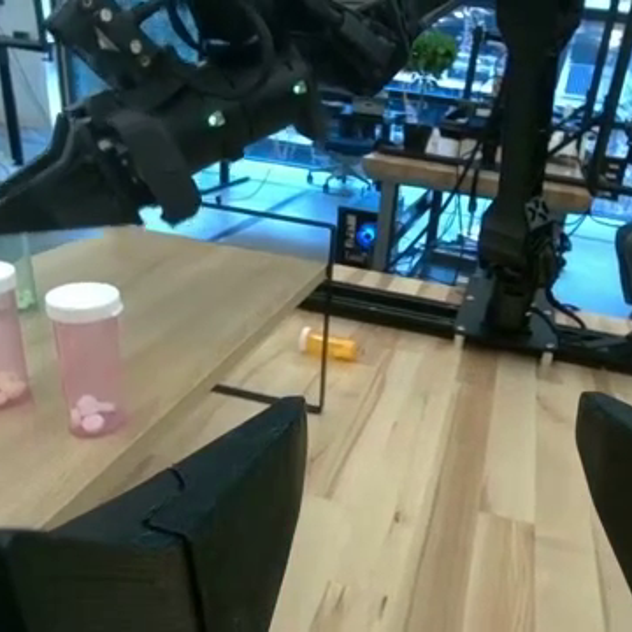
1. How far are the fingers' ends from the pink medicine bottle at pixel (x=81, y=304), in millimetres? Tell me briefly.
The distance from the fingertips to the pink medicine bottle at pixel (x=81, y=304) is 176 millimetres.
